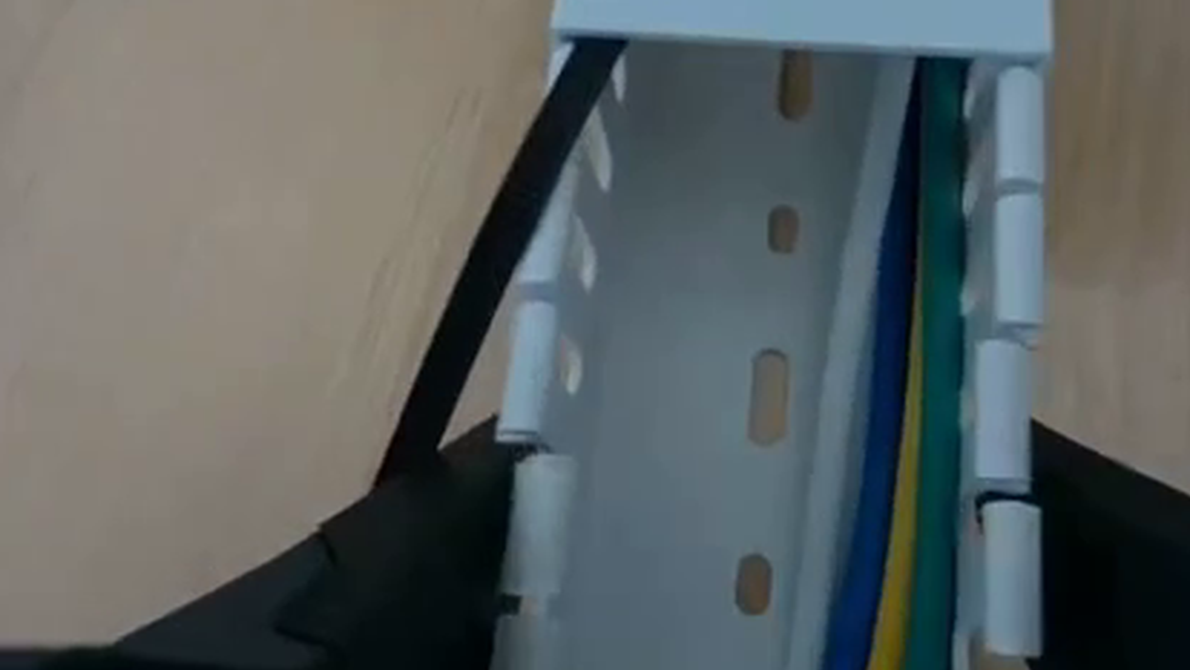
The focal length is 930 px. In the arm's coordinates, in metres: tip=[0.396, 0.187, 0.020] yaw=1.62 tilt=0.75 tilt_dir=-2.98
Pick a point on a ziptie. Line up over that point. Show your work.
Ziptie: at (510, 257)
Spot straight below the gripper: (771, 478)
Offset right in the image ≈ -0.024 m
Offset up in the image ≈ 0.015 m
Image right, in the arm's axes = (cos(yaw), sin(yaw)) = (cos(1.62), sin(1.62)) = (-0.049, 0.999)
Image up, in the arm's axes = (-sin(yaw), cos(yaw)) = (-0.999, -0.049)
Move = offset right · image right + offset up · image up = -0.024 · (-0.049, 0.999) + 0.015 · (-0.999, -0.049) = (-0.014, -0.025) m
Goal = tip + move = (0.396, 0.187) + (-0.014, -0.025) = (0.382, 0.162) m
Distance to move = √((-0.014)² + (-0.025)²) = 0.029 m
Lined up to begin with (within 0.02 m)? 0.029 ≥ 0.02, so no
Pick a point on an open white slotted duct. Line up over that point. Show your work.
Open white slotted duct: at (760, 340)
Spot straight below the gripper: (771, 478)
Offset right in the image ≈ -0.001 m
Offset up in the image ≈ 0.019 m
Image right, in the arm's axes = (cos(yaw), sin(yaw)) = (cos(1.62), sin(1.62)) = (-0.049, 0.999)
Image up, in the arm's axes = (-sin(yaw), cos(yaw)) = (-0.999, -0.049)
Move = offset right · image right + offset up · image up = -0.001 · (-0.049, 0.999) + 0.019 · (-0.999, -0.049) = (-0.019, -0.002) m
Goal = tip + move = (0.396, 0.187) + (-0.019, -0.002) = (0.377, 0.185) m
Distance to move = √((-0.019)² + (-0.002)²) = 0.019 m
Lined up to begin with (within 0.02 m)? 0.019 < 0.02, so yes
